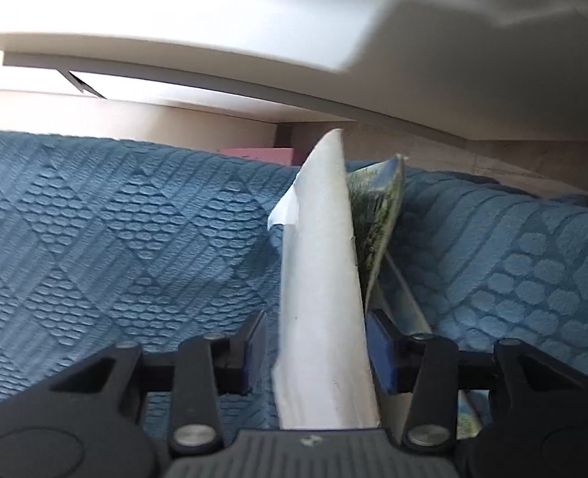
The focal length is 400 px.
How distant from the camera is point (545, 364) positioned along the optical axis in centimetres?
7.3

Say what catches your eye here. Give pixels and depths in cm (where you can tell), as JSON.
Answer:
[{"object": "white card", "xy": [323, 269]}, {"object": "green printed sheet", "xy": [374, 210]}, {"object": "white ledge", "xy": [253, 54], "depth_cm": 31.4}]

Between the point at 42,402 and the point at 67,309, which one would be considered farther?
the point at 67,309

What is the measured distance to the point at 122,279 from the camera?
1.045 feet

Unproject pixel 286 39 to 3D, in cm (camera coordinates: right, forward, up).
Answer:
(-0.7, 26.7, 14.5)

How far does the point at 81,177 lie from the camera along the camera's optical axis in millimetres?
290

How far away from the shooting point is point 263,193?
1.056ft

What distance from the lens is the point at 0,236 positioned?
28.4 cm

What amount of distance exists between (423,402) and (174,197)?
0.918 feet

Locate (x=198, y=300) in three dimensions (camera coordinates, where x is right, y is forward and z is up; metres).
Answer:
(-0.083, 0.339, -0.054)

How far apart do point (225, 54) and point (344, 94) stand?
6.16 inches

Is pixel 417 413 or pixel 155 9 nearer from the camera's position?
pixel 417 413

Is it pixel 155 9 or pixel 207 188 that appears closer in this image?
pixel 155 9

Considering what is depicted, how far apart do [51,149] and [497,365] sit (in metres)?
0.33

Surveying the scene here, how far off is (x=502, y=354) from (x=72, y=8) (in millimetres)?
313

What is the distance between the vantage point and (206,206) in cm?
31.8

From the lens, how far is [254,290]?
0.34 metres

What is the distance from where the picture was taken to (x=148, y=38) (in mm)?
293
